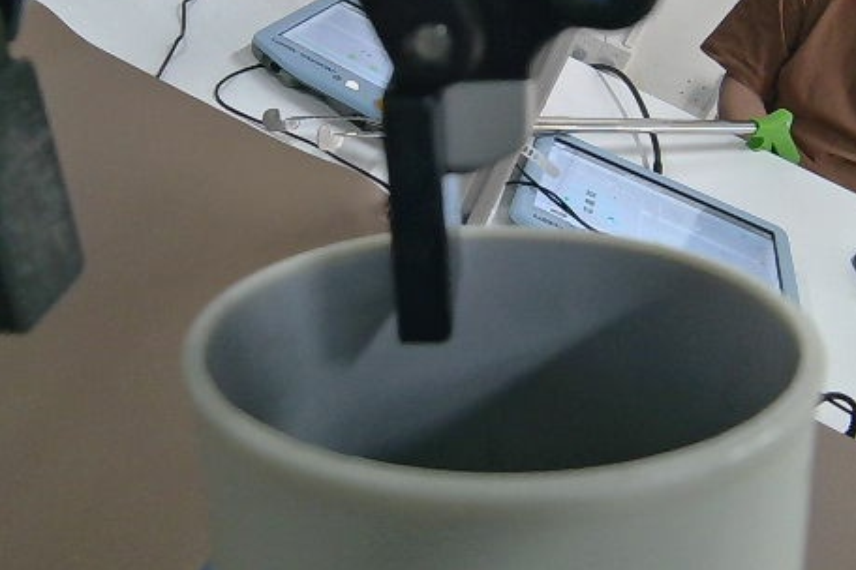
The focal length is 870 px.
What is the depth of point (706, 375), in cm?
13.7
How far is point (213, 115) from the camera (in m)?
0.637
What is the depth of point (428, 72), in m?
0.117
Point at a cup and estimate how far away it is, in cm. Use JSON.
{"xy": [571, 409], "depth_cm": 15.4}
